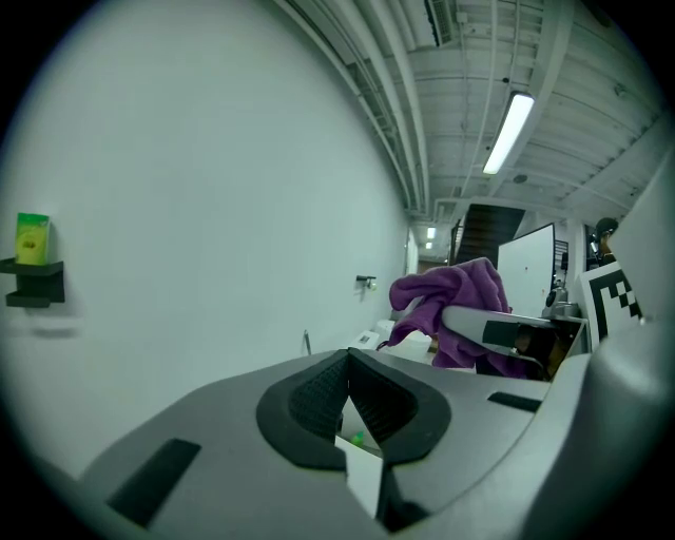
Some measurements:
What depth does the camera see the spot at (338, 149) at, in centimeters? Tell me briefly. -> Seen from the camera, the spot at (338, 149) lies at a depth of 91.9cm.
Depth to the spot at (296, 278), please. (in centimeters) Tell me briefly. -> Measured from the camera, the spot at (296, 278) is 78.2cm away.
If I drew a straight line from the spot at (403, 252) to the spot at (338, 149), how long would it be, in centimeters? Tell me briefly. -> As the crow flies, the spot at (403, 252) to the spot at (338, 149) is 316.2cm.
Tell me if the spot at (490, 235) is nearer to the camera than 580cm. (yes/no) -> Yes
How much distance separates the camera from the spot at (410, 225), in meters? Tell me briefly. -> The estimated depth of the spot at (410, 225) from the camera is 4.168m.
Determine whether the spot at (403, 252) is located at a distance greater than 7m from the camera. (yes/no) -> No
